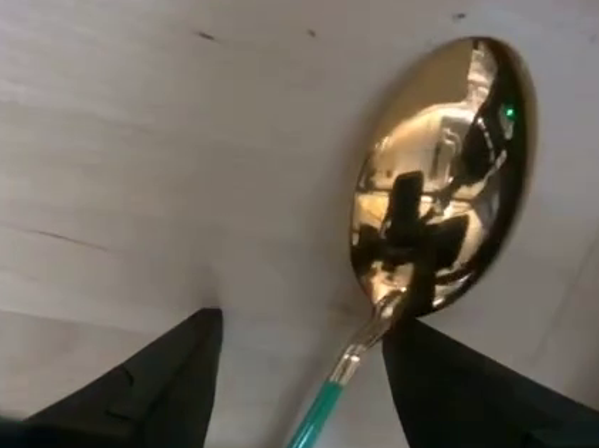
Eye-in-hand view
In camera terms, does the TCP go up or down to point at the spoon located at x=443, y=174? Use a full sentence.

Aiming the end effector at the spoon located at x=443, y=174 requires, in the camera image, a move up.

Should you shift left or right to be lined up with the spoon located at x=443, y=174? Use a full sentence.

Compared with the jaws, the spoon located at x=443, y=174 is off to the right.

